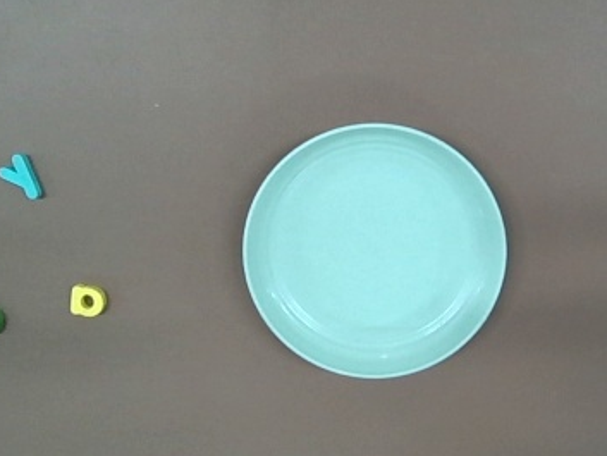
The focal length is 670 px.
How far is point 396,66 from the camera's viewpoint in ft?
1.62

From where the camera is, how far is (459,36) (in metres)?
0.48

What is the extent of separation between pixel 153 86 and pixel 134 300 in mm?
170

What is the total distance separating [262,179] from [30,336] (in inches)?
9.17

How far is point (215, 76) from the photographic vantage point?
1.674 feet

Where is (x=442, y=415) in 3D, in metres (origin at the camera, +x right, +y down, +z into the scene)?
(0.117, 0.158, 0.548)

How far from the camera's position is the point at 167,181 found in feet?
1.75

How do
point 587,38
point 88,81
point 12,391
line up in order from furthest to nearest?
1. point 12,391
2. point 88,81
3. point 587,38

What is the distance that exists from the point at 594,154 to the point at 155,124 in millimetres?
336

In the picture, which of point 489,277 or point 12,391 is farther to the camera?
point 12,391

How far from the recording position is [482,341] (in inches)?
20.88

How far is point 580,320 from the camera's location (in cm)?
51.8

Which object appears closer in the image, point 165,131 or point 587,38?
point 587,38

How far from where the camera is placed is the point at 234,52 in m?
0.51

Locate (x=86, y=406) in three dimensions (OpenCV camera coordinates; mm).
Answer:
(-179, 150, 581)

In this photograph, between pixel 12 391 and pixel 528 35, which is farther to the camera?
pixel 12 391

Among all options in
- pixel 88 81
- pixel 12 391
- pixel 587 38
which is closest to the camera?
pixel 587 38

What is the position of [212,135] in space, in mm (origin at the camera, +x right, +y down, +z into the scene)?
(-67, -70, 520)

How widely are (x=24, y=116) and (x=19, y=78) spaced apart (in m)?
0.03

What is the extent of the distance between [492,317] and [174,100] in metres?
0.30

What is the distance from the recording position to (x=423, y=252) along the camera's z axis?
516 mm

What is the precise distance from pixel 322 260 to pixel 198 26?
19.7cm

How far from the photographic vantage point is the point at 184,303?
21.73 inches
